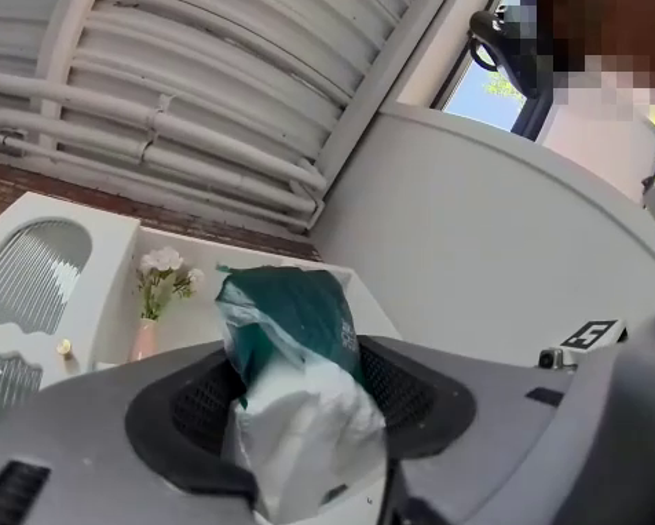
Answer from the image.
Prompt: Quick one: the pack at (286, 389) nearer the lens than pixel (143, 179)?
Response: Yes

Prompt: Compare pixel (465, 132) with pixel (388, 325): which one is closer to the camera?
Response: pixel (388, 325)

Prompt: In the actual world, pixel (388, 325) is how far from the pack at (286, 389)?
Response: Approximately 61.9 cm.

